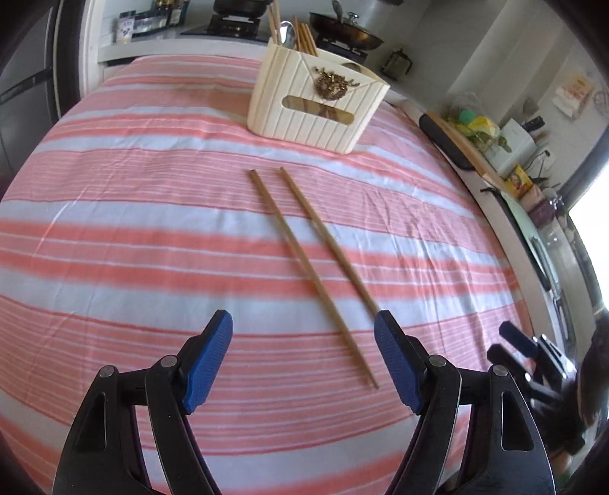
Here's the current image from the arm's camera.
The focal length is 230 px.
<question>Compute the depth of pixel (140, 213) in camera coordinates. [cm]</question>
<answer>That's 16.3 cm.</answer>
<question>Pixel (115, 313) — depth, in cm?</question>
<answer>The depth is 11.8 cm.</answer>
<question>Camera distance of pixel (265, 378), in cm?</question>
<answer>It's about 13.5 cm away.</answer>
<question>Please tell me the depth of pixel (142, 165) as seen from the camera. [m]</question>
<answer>I'd say 0.188 m.</answer>
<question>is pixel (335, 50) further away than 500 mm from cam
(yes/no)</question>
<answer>yes</answer>
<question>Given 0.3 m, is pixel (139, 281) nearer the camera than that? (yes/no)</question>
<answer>yes</answer>
